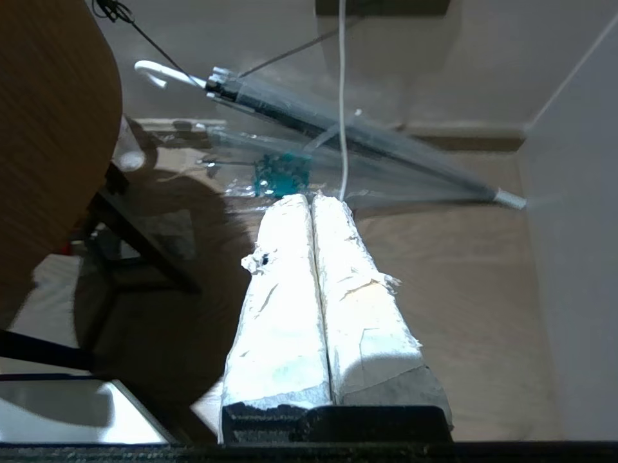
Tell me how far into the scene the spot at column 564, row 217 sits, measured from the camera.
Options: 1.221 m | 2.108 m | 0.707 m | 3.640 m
0.707 m
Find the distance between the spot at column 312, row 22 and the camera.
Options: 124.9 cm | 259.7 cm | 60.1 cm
60.1 cm
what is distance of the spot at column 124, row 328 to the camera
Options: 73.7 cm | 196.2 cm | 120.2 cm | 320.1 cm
73.7 cm
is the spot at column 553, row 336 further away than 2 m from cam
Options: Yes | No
No
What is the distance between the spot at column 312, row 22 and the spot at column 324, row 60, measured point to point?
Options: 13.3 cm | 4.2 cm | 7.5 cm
7.5 cm
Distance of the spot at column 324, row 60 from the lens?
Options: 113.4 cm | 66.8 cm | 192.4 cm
66.8 cm
